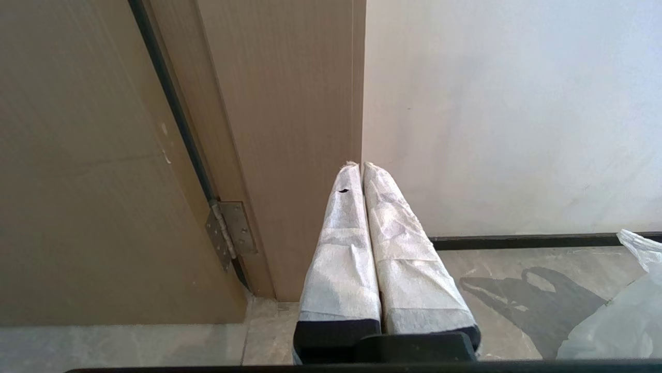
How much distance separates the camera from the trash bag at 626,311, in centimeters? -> Roughly 56.3 centimeters.
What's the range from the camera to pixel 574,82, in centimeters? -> I'd estimate 60.0 centimeters.
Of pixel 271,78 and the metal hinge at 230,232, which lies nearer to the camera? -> Looks like pixel 271,78.
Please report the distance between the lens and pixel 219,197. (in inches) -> I'd estimate 23.4 inches.
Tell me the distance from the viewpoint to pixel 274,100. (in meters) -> Estimated at 0.450 meters.
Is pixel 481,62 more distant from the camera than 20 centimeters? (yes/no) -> Yes.
